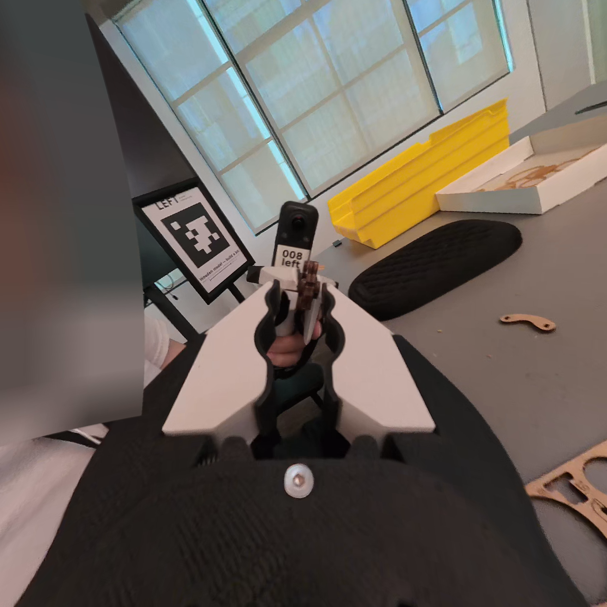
the spot at (381, 51) camera distance: 7.7 feet.
the spot at (438, 41) depth (from camera): 7.8 feet.
direct distance the spot at (414, 32)–the dark wooden assembly seen at (309, 284): 11.3 feet.
sensor-to-dark wooden assembly seen at (309, 284) distance: 0.5 feet.
depth at the spot at (414, 32): 7.6 feet.
